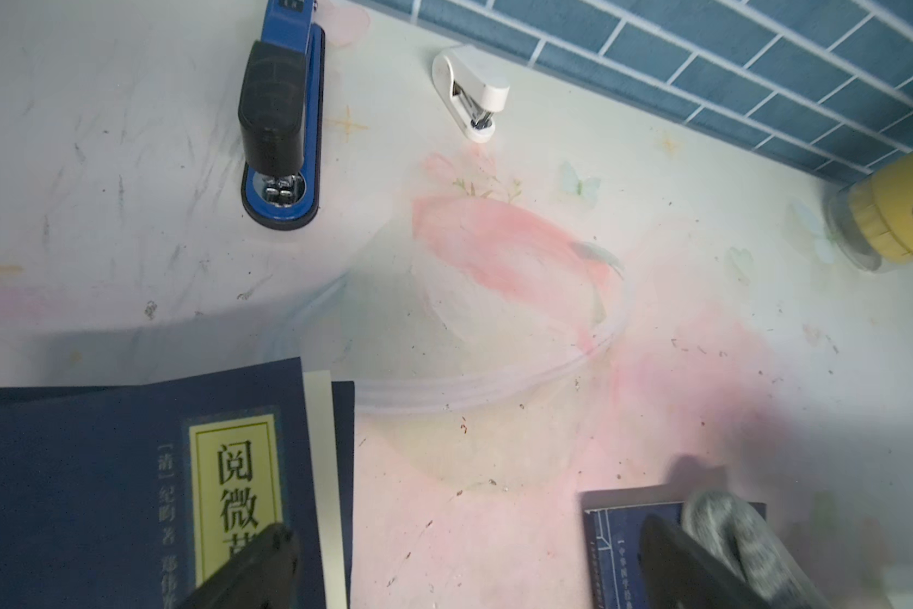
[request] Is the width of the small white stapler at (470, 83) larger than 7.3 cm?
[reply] no
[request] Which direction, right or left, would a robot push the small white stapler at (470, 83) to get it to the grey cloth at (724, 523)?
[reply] right
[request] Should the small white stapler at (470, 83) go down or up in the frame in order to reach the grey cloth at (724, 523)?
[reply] down
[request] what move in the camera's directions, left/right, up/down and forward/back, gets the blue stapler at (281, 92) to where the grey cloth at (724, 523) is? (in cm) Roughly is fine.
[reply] 26 cm right, then 23 cm down, then 6 cm forward
